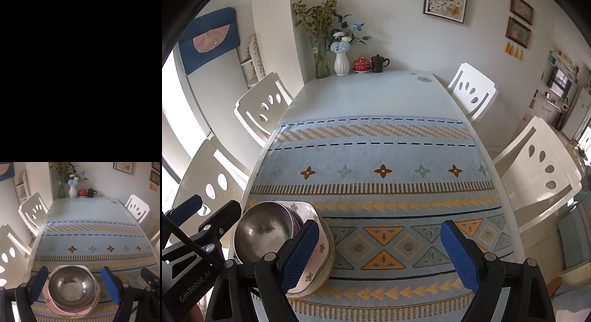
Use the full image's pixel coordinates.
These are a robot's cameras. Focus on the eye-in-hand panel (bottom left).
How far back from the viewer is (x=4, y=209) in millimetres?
664

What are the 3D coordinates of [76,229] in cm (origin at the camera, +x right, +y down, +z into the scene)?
(-2.1, -7.5, 52.8)

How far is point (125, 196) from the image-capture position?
0.97m

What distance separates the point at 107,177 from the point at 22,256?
1165 mm

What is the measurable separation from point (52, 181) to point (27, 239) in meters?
1.00

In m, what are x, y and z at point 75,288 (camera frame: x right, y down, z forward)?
(-0.011, 0.131, 0.219)

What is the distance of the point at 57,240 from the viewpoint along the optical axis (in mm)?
464

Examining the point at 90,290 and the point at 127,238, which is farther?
the point at 127,238

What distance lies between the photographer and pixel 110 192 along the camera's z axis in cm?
95.6

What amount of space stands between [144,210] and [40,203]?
3.324 feet

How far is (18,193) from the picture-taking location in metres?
0.81

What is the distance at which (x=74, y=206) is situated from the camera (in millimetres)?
752

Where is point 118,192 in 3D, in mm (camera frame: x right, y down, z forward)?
(529, -665, 942)

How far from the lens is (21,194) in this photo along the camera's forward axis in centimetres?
83.6

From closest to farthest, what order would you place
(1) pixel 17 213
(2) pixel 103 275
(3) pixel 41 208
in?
(2) pixel 103 275 → (3) pixel 41 208 → (1) pixel 17 213

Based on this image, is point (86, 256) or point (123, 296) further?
point (86, 256)

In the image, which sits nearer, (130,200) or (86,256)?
(86,256)

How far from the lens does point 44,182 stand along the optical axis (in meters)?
0.67

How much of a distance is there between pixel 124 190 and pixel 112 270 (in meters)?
1.09

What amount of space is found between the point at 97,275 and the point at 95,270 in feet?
0.07

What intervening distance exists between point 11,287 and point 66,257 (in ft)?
1.10

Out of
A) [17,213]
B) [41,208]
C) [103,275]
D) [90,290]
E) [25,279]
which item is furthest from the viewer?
[17,213]

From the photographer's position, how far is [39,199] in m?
0.68
